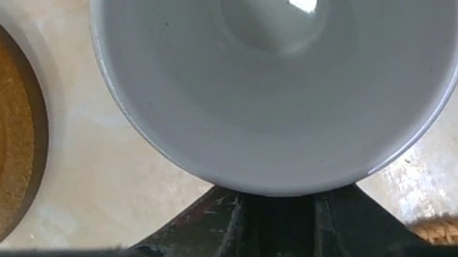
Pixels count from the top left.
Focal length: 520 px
Ignoring sideways offset, the pale cup at (280, 3) is ahead of the fingertips along the gripper's axis by 2.6 cm.
